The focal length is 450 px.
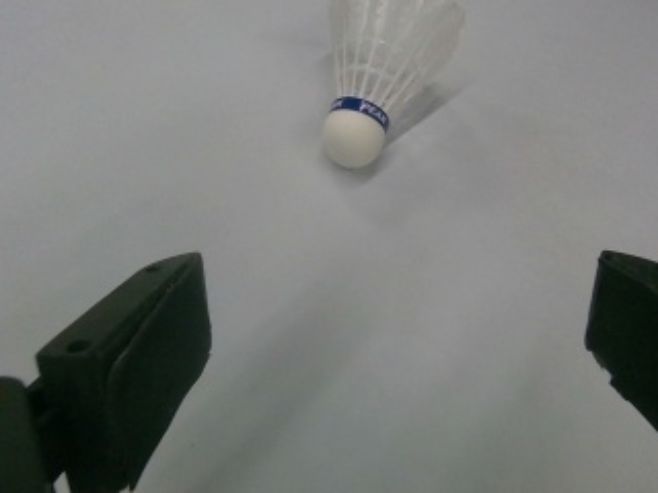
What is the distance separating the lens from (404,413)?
145 mm

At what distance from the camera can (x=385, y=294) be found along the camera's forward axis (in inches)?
6.52

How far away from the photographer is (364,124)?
0.17 meters

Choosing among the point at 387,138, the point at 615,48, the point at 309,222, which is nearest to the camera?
the point at 309,222

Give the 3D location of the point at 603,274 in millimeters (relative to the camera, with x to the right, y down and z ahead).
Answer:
(47, 5, 74)

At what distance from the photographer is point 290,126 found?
0.20 meters

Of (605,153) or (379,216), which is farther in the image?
(605,153)

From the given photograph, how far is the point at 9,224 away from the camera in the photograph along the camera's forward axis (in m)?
0.16

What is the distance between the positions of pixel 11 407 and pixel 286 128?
15.7cm

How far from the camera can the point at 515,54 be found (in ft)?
0.83

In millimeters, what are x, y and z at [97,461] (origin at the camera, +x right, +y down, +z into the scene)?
(-34, 32, 67)

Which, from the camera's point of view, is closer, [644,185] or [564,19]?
[644,185]

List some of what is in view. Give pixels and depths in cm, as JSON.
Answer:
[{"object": "shuttlecock", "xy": [377, 79], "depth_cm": 18.1}]

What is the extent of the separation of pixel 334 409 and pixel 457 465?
43 millimetres

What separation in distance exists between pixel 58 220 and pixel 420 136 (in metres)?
0.15

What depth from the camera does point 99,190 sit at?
170mm

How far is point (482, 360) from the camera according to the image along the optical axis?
15.8 cm

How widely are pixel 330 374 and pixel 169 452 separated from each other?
5.2 cm
